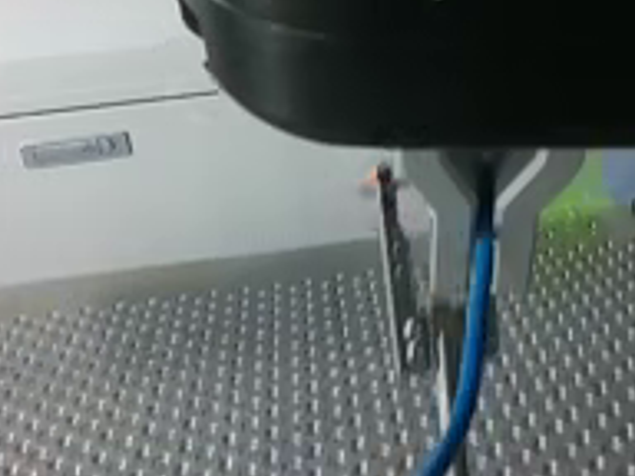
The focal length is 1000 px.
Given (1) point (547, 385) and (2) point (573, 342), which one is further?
(2) point (573, 342)

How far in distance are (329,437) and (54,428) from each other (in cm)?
14.2

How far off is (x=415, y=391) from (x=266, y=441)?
79 millimetres

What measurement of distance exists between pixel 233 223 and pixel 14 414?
66.0 cm

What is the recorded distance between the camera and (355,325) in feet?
1.903

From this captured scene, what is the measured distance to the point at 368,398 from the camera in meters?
0.500

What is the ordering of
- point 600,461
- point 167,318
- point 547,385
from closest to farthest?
point 600,461, point 547,385, point 167,318

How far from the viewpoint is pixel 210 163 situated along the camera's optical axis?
115.8cm

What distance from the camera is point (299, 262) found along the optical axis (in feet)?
2.249

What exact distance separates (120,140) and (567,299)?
69.2 centimetres

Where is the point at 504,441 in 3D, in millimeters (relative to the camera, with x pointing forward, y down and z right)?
(447, 92, 84)

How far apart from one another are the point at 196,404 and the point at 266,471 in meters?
0.080

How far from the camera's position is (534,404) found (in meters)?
0.472

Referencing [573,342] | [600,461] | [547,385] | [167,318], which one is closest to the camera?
[600,461]

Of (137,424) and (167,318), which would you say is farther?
(167,318)

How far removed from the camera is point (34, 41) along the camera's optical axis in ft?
4.466

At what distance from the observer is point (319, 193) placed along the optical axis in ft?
3.844

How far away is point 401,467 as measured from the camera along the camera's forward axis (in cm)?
44.2

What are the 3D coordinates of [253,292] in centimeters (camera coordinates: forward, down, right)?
(64.6, 3.5, -4.1)

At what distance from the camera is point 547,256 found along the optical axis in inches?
25.29

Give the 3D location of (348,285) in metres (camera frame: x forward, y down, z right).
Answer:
(0.637, 0.030, 0.020)

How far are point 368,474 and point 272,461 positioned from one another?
0.049 metres
